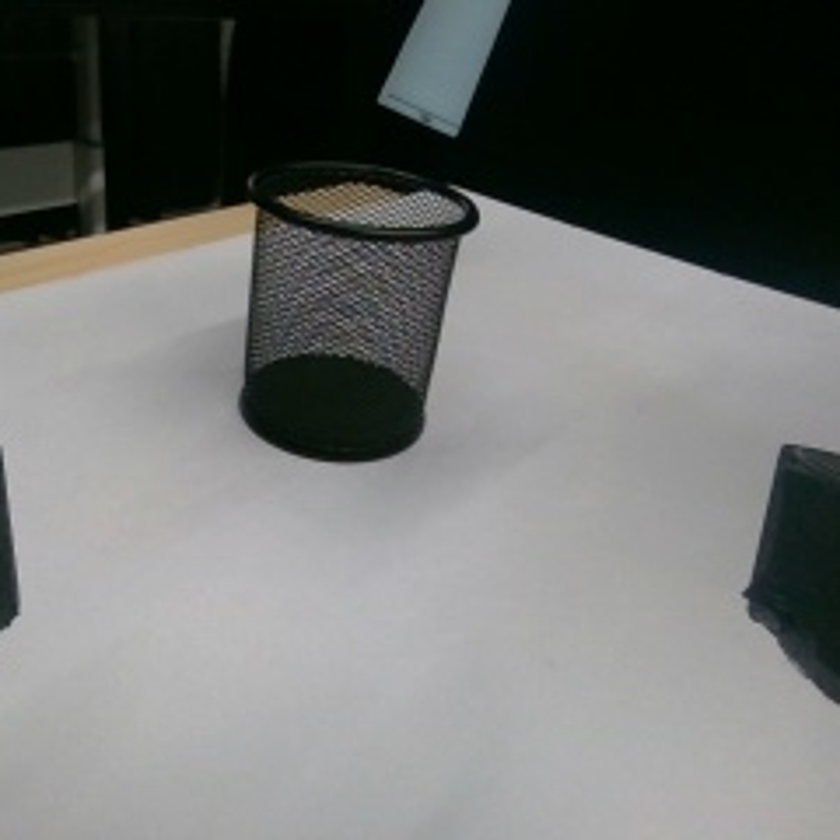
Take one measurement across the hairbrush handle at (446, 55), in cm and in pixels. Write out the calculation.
True span: about 2.7 cm
Opposite edges: (408, 40), (482, 70)
Span in the image = sqrt((482 - 408)^2 + (70 - 40)^2) = 80 px
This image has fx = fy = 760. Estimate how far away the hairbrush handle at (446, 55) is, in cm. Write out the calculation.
Distance = focal length * true span / span in the image = 760 * 2.7 / 80 = 25.6 cm
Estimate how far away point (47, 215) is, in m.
2.083
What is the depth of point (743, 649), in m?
0.253
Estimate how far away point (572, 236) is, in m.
0.614
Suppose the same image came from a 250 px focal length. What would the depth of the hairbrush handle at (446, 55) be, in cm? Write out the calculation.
Distance = focal length * true span / span in the image = 250 * 2.7 / 80 = 8.4 cm
